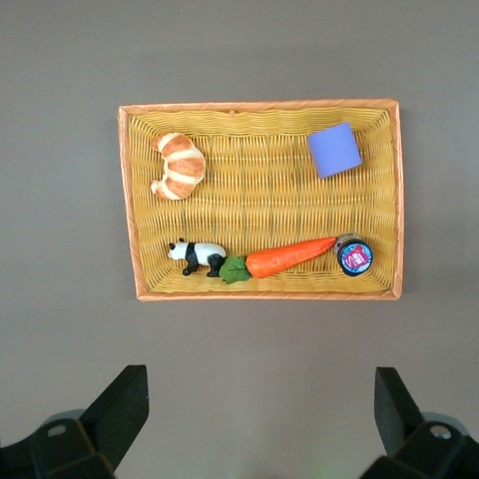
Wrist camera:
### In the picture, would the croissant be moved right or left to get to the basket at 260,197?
right

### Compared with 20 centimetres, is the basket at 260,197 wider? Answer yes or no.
yes

